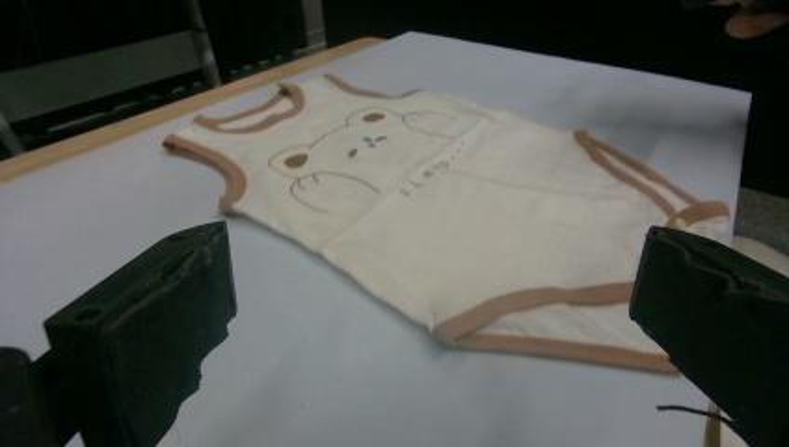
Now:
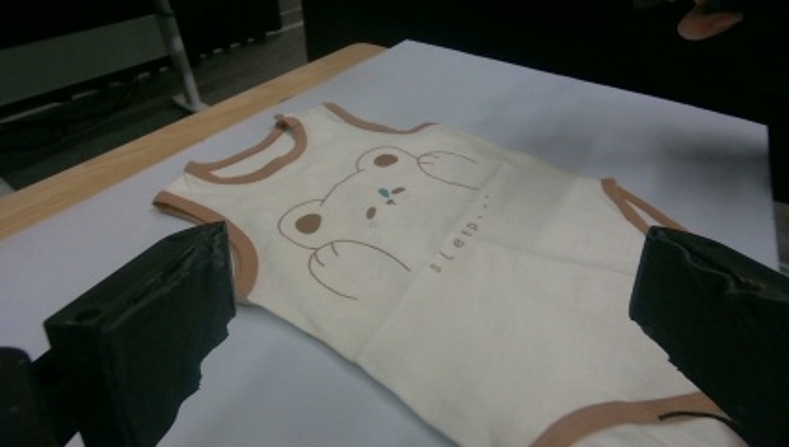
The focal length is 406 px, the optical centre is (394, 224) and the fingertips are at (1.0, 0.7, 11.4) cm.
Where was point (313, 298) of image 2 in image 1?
[290, 210]
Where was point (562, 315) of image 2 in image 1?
[515, 226]
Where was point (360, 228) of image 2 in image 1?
[340, 164]
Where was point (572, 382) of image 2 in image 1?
[513, 273]
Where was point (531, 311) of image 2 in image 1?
[486, 223]
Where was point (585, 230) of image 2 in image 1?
[550, 167]
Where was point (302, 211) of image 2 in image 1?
[291, 152]
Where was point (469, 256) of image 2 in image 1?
[437, 183]
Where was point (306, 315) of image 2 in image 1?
[282, 221]
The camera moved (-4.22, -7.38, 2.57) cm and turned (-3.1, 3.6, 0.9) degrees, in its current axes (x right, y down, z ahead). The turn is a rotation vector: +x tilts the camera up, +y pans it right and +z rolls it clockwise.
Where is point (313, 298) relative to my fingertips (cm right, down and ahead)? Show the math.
Match in image 1: (290, 210)
Lens distortion: small
With the camera's turn undone = (290, 210) rotated by (3.1, -3.6, -0.9) degrees = (262, 189)
Shift in y = 189 − 298 = -109 px
Pixels from centre = 189 − 224 = -35 px
Depth = (focal length × move down − pixels from centre × move ahead) / shift = (406 × (-7.38) − (-35) × 2.57) / (-109) = (-2996.28 − (-89.95)) / (-109) = -2906.33 / (-109) = 26.7 cm
Right of the camera = (x − centre x) × depth / focal length = (313 − 394) × 26.7 / 406 = -5.3 cm
Down from the camera = (y − centre y) × depth / focal length = (298 − 224) × 26.7 / 406 = 4.9 cm
Offset = (right, down, depth) − fingertips = (-5.3, 4.9, 26.7) − (1.0, 0.7, 11.4) = (-6.3, 4.2, 15.3) cm
Between the fingers? no
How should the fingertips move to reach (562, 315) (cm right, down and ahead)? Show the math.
Match in image 1: (515, 226)
Lens distortion: small
With the camera's turn undone = (515, 226) rotated by (3.1, -3.6, -0.9) degrees = (488, 202)
Shift in y = 202 − 315 = -113 px
Pixels from centre = 202 − 224 = -22 px
Depth = (focal length × move down − pixels from centre × move ahead) / shift = (406 × (-7.38) − (-22) × 2.57) / (-113) = (-2996.28 − (-56.54)) / (-113) = -2939.74 / (-113) = 26.0 cm
Right of the camera ≈ 10.9 cm
Down from the camera ≈ 5.9 cm
Offset = (right, down, depth) − fingertips = (10.9, 5.9, 26.0) − (1.0, 0.7, 11.4) = (9.9, 5.2, 14.6) cm
Between the fingers? no
